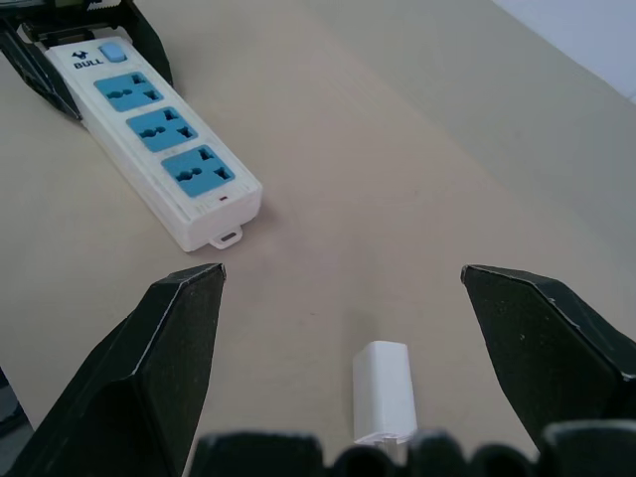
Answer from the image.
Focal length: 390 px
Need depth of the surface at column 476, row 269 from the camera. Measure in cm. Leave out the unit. 9.6
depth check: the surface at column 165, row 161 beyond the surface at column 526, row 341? yes
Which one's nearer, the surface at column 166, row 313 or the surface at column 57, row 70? surface at column 166, row 313
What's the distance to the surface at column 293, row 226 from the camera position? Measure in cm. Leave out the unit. 27.0
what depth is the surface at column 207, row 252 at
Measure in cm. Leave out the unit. 24.1
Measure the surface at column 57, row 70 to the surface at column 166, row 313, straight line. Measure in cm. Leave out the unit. 26.1
